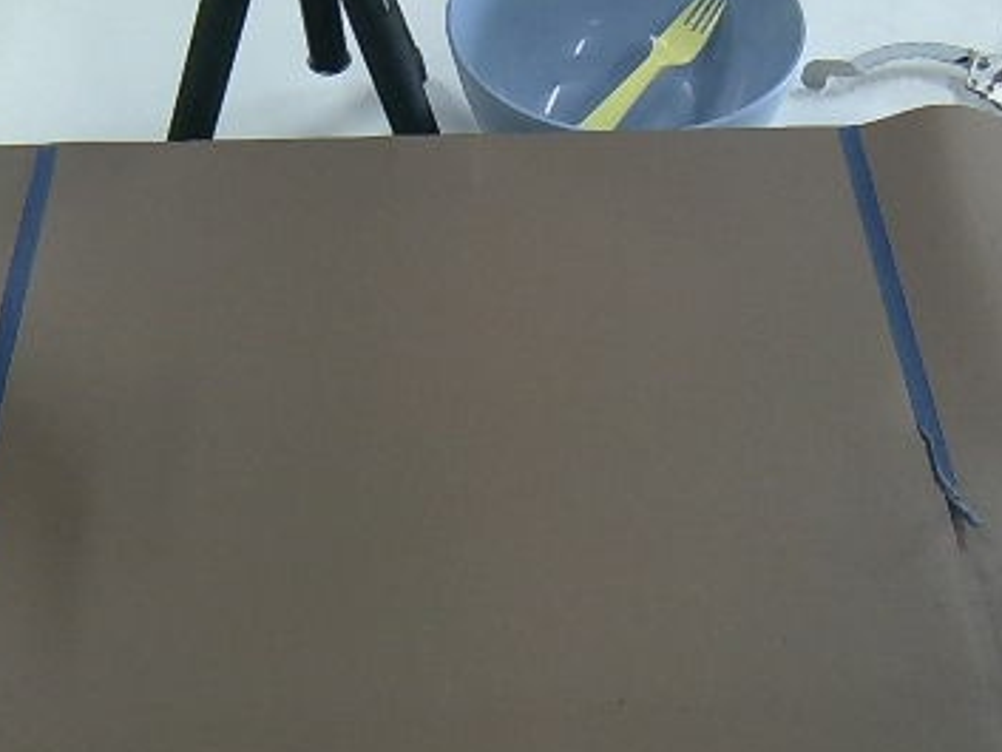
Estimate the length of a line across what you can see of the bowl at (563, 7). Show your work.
True span ≈ 19.5 cm
Opposite edges: (447, 21), (801, 21)
Span in pixels = 801 − 447 = 354 px
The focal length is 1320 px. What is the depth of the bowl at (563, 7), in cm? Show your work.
Depth = focal length × true span ÷ span in pixels = 1320 × 19.5 ÷ 354 = 72.7 cm
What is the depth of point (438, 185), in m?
0.64
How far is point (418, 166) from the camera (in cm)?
64.3
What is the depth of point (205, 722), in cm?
48.6
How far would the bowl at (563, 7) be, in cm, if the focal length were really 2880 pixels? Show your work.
Depth = focal length × true span ÷ span in pixels = 2880 × 19.5 ÷ 354 = 158.6 cm
